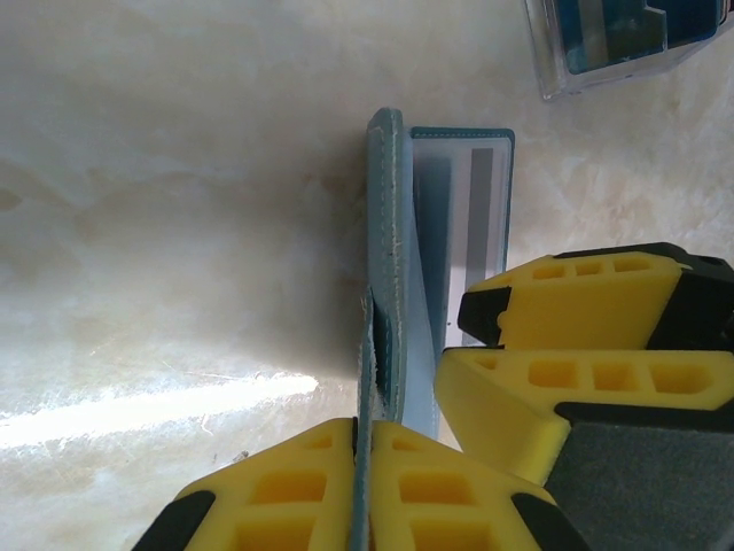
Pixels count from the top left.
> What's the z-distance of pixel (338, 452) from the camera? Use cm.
About 7.5 cm.
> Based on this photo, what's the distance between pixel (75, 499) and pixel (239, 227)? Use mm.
About 94 mm.
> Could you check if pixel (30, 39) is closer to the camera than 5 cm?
Nope.
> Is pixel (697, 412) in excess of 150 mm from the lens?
Nope.
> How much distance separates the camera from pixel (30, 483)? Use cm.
About 12.3 cm.
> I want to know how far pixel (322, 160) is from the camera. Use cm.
About 15.3 cm.
